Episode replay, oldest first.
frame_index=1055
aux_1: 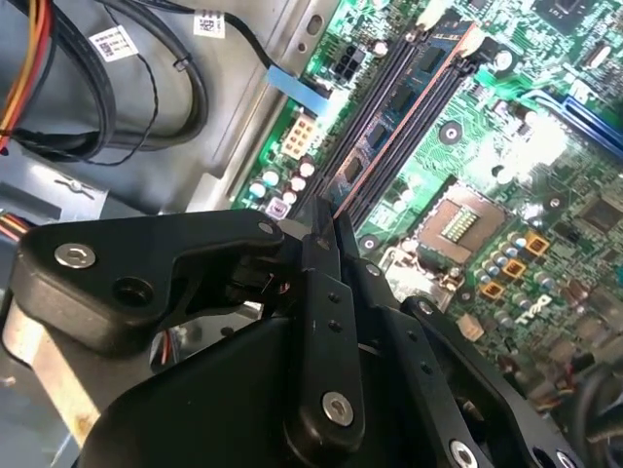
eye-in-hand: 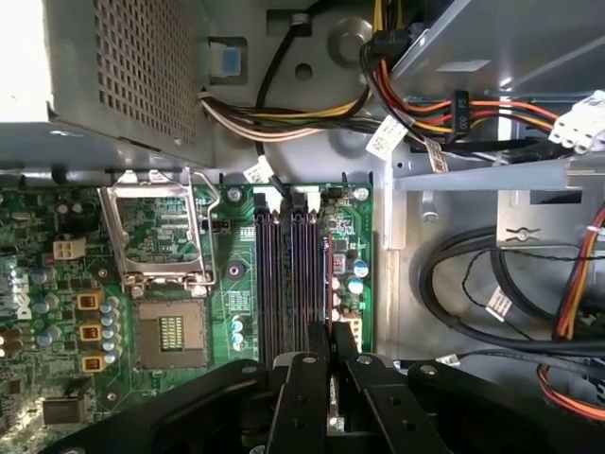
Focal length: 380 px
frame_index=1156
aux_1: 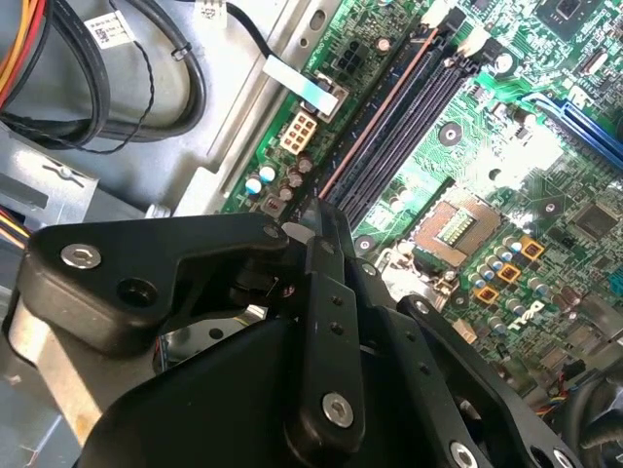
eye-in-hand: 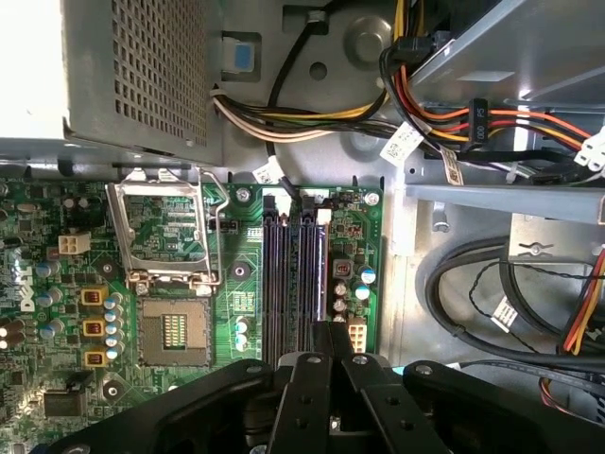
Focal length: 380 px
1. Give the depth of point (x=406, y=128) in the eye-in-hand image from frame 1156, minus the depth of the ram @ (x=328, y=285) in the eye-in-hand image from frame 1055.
-32 millimetres
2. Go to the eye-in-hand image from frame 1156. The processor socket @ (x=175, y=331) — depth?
216 millimetres
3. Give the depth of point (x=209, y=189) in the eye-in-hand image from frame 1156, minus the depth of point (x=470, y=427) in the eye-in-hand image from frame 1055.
98 millimetres
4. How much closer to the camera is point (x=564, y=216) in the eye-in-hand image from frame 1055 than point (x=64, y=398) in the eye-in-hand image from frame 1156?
41 millimetres
